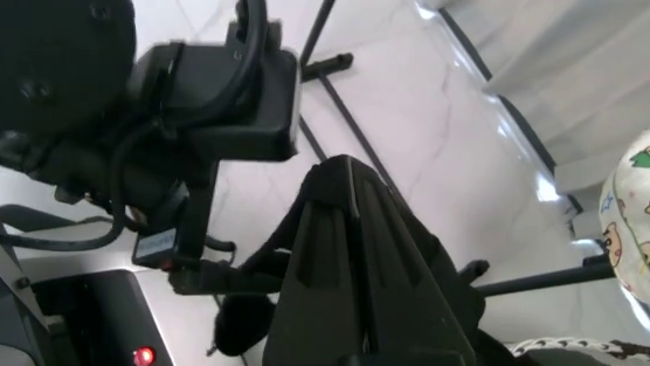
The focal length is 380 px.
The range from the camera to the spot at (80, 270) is 531 mm.
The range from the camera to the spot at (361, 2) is 1306 mm.
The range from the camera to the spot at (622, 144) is 1127 mm.
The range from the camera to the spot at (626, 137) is 1119 mm.
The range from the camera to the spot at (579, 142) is 1218 mm.
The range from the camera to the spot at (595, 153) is 1191 mm.
